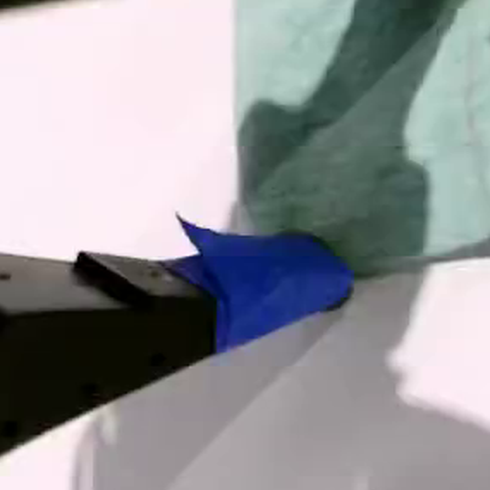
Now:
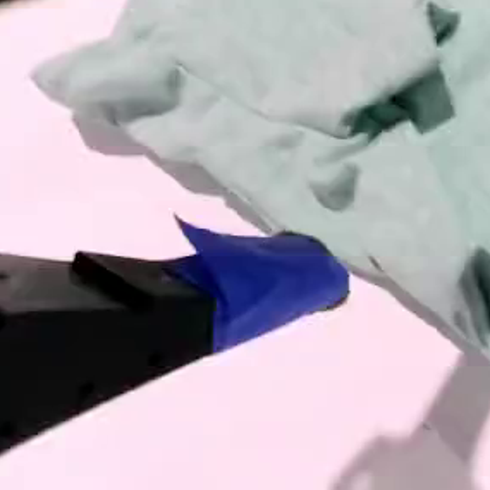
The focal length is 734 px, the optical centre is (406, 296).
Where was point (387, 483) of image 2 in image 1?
out of view
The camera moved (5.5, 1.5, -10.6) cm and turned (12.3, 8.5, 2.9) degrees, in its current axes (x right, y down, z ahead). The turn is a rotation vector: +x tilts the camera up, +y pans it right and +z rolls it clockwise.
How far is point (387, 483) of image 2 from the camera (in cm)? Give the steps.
Same point in image 1: out of view, so can't triangulate
Depth by eye ≈ 16.8 cm
